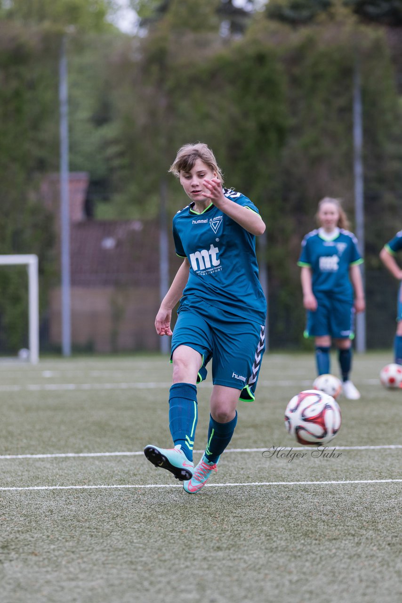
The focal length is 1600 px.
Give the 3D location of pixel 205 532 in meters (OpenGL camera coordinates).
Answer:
(0.02, -0.94, -6.52)

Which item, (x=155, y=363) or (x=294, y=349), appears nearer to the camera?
(x=155, y=363)

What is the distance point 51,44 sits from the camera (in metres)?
37.1

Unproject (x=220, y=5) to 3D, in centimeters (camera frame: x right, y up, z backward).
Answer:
(74, 1121, -6056)

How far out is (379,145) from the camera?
124ft

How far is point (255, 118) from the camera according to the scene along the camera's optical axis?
37437 millimetres

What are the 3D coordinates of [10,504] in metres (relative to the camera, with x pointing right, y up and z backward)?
(-0.91, -0.97, -7.63)

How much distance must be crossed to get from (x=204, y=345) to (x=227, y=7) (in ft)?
179

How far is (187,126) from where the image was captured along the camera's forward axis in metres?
37.4

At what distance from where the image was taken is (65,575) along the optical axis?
5387mm

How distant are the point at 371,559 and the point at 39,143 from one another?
105 feet

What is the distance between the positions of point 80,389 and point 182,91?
61.3ft

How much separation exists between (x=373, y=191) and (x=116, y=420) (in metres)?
24.5

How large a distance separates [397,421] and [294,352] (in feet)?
76.6

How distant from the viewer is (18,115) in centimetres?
3722

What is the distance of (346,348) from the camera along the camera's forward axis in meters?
17.0

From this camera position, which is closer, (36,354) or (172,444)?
(172,444)

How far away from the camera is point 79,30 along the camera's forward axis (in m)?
37.8

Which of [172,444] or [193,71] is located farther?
[193,71]

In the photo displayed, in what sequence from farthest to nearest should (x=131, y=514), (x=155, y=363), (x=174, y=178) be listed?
(x=174, y=178), (x=155, y=363), (x=131, y=514)

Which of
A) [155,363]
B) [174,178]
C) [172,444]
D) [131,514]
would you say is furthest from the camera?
[174,178]

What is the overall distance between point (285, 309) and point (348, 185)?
325 cm

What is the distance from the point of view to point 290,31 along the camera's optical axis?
125 ft
